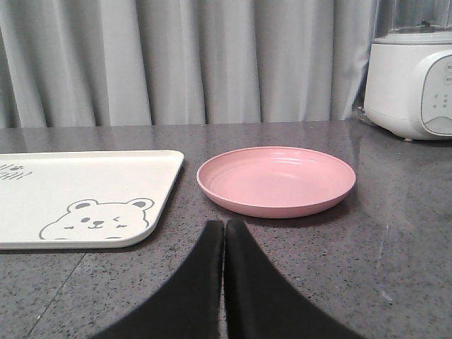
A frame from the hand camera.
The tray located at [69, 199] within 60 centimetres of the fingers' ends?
Yes.

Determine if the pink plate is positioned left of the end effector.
No.

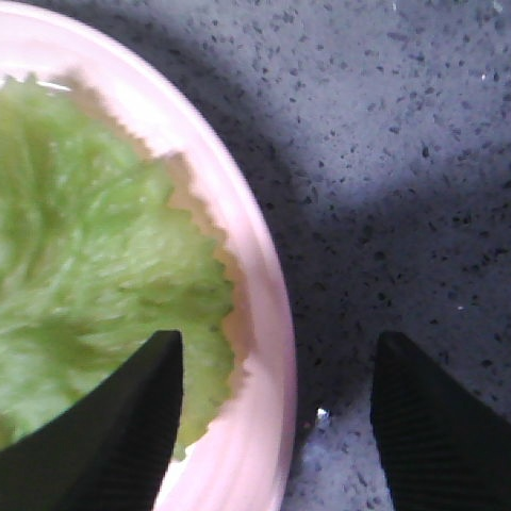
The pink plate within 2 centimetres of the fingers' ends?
No.

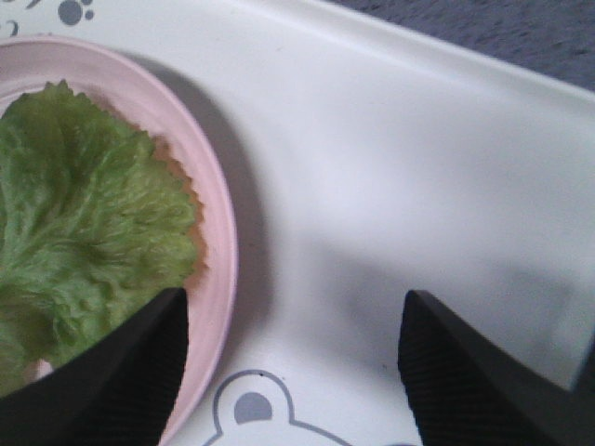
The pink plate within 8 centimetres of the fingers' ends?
No.

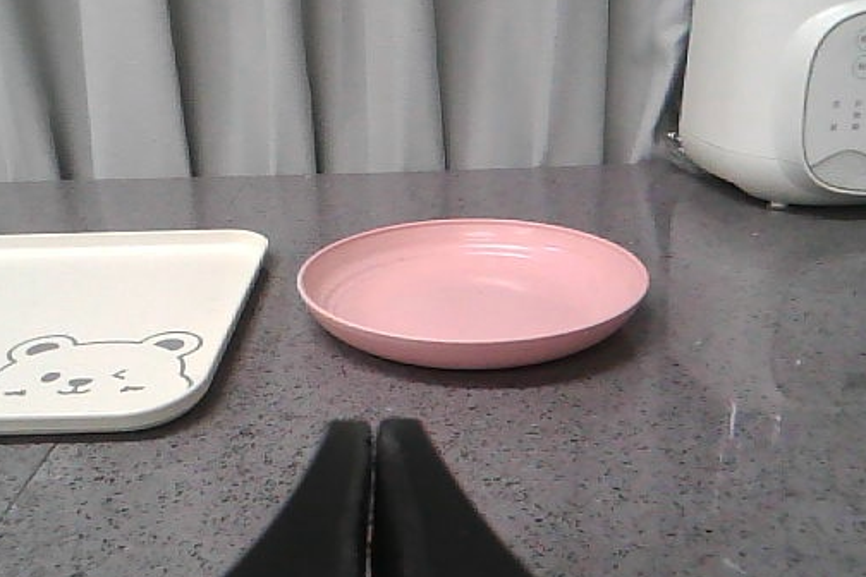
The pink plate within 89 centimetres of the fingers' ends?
Yes.

